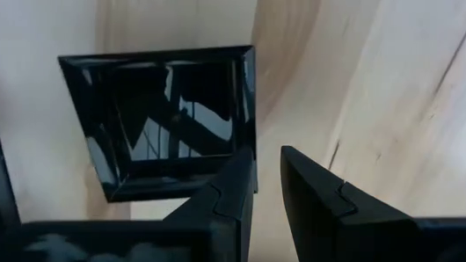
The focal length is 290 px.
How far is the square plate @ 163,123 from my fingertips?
44 millimeters.
